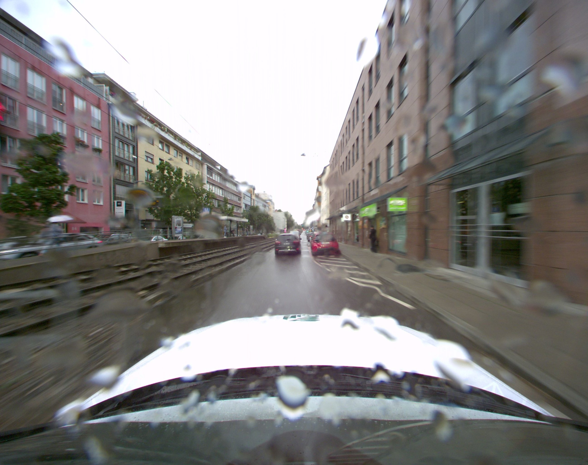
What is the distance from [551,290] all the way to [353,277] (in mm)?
4416

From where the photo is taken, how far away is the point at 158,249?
49.8 ft

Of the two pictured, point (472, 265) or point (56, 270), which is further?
point (56, 270)

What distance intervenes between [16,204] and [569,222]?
2669 centimetres

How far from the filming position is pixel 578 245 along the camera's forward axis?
3.85 m

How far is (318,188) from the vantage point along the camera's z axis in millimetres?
63106

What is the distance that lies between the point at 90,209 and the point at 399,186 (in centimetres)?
2900

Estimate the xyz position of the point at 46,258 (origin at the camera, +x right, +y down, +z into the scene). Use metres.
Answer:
(-10.81, 1.17, 9.46)

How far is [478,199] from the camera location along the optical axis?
19.4ft

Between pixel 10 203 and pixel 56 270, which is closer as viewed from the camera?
pixel 56 270

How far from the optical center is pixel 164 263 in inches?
470

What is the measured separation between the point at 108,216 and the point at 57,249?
18.4 m

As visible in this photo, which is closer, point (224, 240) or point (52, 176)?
point (52, 176)

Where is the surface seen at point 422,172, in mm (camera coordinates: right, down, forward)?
(5092, -2351, 8977)

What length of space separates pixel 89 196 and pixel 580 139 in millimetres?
32357

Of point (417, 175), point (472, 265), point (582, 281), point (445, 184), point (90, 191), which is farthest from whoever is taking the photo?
point (90, 191)

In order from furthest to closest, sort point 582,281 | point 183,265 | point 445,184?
point 183,265 → point 445,184 → point 582,281

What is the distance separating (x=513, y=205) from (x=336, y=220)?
95.8 feet

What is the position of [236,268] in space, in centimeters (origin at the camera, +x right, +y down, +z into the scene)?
(-281, 165, 998)

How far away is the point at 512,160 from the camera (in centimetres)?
502

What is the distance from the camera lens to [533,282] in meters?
4.42

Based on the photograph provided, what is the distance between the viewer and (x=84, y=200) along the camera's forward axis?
2231cm

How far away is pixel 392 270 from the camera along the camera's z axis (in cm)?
740
